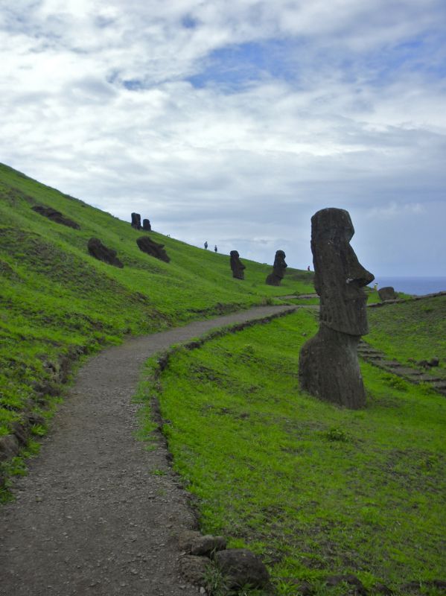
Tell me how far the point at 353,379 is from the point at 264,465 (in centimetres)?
832

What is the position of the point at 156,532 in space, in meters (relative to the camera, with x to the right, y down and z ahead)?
(-0.90, 3.18, 7.04)

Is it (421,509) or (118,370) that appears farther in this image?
(118,370)

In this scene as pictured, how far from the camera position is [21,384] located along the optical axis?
12.1 metres

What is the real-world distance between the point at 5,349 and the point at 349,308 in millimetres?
11262

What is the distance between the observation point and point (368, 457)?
12672 millimetres

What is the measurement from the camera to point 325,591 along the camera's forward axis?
6590 mm

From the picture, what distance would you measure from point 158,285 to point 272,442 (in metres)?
24.9

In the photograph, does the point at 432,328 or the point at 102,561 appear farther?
the point at 432,328

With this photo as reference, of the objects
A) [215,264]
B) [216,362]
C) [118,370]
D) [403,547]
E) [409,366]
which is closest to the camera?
[403,547]

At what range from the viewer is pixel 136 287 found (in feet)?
106

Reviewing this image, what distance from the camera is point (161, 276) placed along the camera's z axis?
4166cm

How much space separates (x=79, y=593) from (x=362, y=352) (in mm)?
24115

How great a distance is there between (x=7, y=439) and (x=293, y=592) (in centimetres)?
557

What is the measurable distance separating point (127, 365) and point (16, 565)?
10.7 meters

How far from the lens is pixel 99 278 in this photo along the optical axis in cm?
3042

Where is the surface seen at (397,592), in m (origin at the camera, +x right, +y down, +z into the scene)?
(2.42, 4.08, 7.16)

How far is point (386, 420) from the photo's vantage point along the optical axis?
54.7 ft

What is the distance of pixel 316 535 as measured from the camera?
8.21 m

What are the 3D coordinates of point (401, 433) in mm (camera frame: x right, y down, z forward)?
(5252, 3993, 15203)

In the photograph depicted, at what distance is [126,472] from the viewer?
888 cm

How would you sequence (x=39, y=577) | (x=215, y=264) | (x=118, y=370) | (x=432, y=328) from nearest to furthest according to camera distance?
(x=39, y=577) → (x=118, y=370) → (x=432, y=328) → (x=215, y=264)

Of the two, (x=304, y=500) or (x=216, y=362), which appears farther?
(x=216, y=362)
